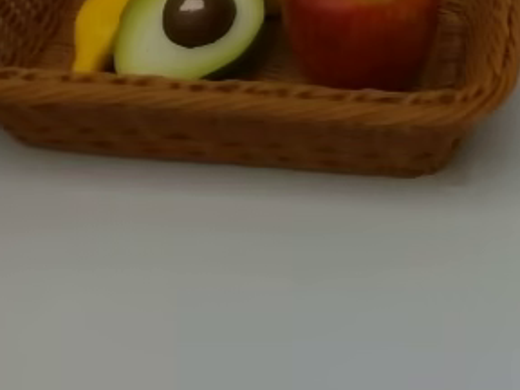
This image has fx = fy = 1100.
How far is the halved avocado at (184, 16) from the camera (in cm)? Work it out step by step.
Real span ≈ 7.5 cm
Edge pixels: (121, 16), (264, 16)
Apparent span = 264 − 121 = 143 px
Distance from the camera = focal length × real span ÷ apparent span = 1100 × 7.5 ÷ 143 = 57.7 cm
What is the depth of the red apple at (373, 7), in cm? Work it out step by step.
Real span ≈ 7.8 cm
Edge pixels: (284, 4), (437, 10)
Apparent span = √((437 − 284)² + (10 − 4)²) = 153 px
Distance from the camera = focal length × real span ÷ apparent span = 1100 × 7.8 ÷ 153 = 56.1 cm
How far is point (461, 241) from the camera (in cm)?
54.5
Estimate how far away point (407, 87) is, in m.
0.598
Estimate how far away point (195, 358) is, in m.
0.490
